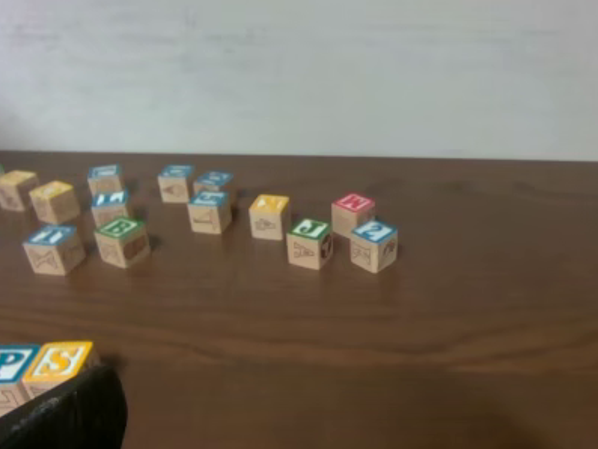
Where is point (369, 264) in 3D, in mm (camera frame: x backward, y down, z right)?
(-406, 33, 60)

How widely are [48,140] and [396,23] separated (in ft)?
1.540

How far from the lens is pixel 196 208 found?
470 millimetres

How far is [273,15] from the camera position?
55.6cm

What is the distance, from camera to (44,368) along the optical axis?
0.301 meters

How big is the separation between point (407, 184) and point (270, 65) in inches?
8.45

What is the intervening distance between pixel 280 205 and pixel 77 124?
1.157 ft

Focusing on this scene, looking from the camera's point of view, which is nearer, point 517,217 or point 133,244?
point 133,244

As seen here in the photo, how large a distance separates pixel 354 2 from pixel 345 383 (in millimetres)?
416

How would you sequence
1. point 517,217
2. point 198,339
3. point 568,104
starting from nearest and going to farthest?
point 198,339 < point 517,217 < point 568,104

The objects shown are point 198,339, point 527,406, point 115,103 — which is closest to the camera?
point 527,406

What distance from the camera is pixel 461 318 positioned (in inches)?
13.78

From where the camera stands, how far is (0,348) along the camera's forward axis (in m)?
0.318

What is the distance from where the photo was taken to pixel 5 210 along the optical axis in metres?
0.542

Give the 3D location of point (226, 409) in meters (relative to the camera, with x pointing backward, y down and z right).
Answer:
(-0.301, 0.111, -0.042)

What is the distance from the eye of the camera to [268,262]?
430mm

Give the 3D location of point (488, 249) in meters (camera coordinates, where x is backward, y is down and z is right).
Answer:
(-0.425, 0.022, 0.172)

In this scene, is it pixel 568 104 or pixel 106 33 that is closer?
pixel 568 104

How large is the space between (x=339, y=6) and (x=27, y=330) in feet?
1.413

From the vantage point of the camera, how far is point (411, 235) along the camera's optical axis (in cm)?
45.1

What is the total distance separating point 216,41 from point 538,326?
46.2 centimetres

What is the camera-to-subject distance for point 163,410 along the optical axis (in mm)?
304

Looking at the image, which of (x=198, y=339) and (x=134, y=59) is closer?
(x=198, y=339)
